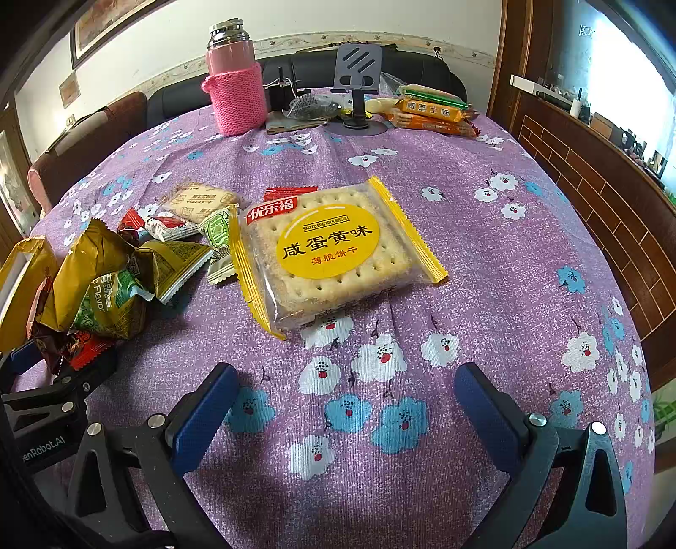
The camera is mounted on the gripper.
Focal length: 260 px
Input: How much further from the camera does the spot at x=445, y=86 appear to be than the spot at x=206, y=135?
[A] 0.624 m [B] 1.132 m [C] 2.056 m
Output: [A]
Input: I want to know how far the spot at x=445, y=86 is from the spot at x=546, y=210.
[A] 1.312 m [B] 0.772 m
Output: [A]
Input: how far away is the spot at x=470, y=414 from the camera in this shot
[A] 0.055 m [B] 0.134 m [C] 0.086 m [D] 0.209 m
Output: [C]
Input: How far does the camera sit from the spot at x=378, y=486?
[A] 0.079 m [B] 0.239 m [C] 0.138 m [D] 0.414 m
Output: [A]
Input: In this photo, does the spot at x=546, y=210 lie less than 0.092 m from the point the shot was taken from?
[A] No [B] Yes
Output: [A]
